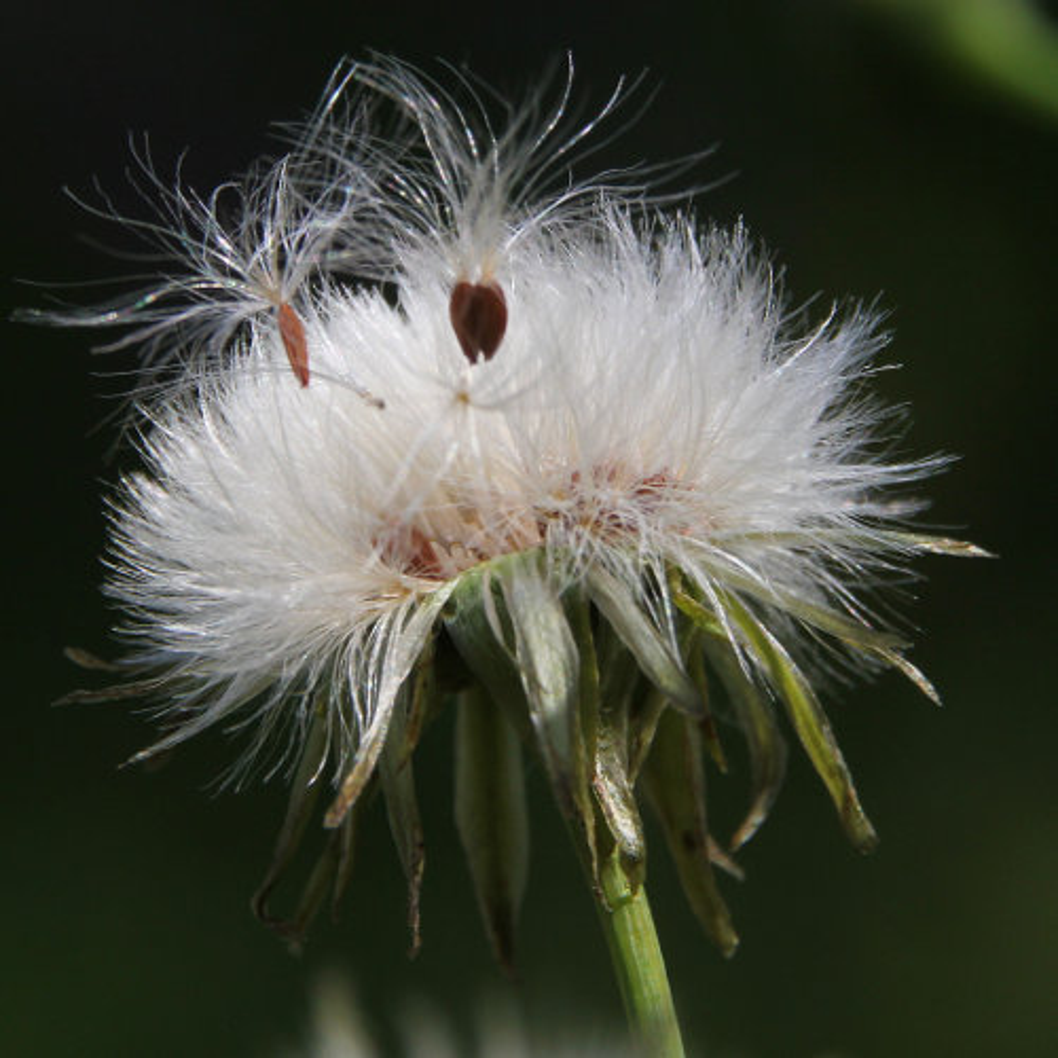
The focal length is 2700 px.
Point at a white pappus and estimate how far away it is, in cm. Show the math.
Location: (491, 453)
Edge pixels: (53, 320), (974, 549)
Apparent size = sqrt((974 - 53)^2 + (549 - 320)^2) = 949 px
True size ≈ 3.7 cm
Depth = focal length * true size / apparent size = 2700 * 3.7 / 949 = 10.5 cm
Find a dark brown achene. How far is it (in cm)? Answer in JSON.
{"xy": [479, 318], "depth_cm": 10.0}
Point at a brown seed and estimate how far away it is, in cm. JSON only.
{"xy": [295, 341], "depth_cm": 10.4}
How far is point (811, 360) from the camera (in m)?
0.11
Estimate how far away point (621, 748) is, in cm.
9.9
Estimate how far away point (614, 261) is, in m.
0.11
